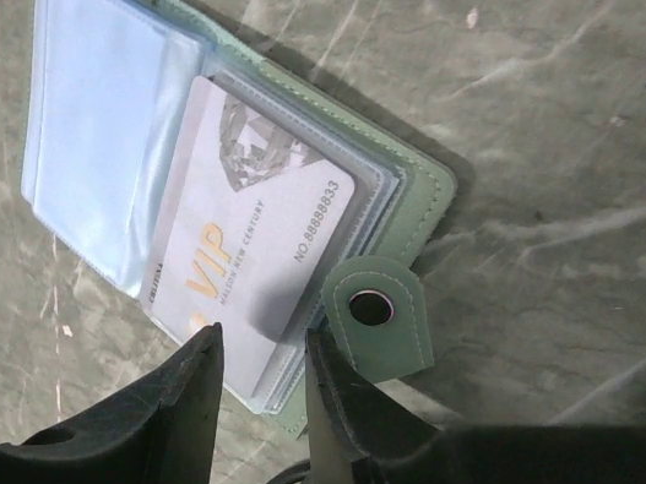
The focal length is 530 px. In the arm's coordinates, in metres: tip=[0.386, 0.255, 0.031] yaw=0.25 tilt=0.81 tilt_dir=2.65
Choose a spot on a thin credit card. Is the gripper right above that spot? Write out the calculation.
Thin credit card: at (259, 195)
Going straight down, the gripper lands at: (273, 331)
Error right in the image ≈ -0.003 m
Error up in the image ≈ 0.039 m
Image right, in the arm's axes = (cos(yaw), sin(yaw)) = (cos(0.25), sin(0.25)) = (0.969, 0.247)
Image up, in the arm's axes = (-sin(yaw), cos(yaw)) = (-0.247, 0.969)
Move = error right × image right + error up × image up = -0.003 × (0.969, 0.247) + 0.039 × (-0.247, 0.969) = (-0.013, 0.037) m
New position = tip + move = (0.386, 0.255) + (-0.013, 0.037) = (0.373, 0.292) m
Length of the move = √((-0.013)² + 0.037²) = 0.039 m
Lined up (within 0.02 m)? 0.039 ≥ 0.02, so no
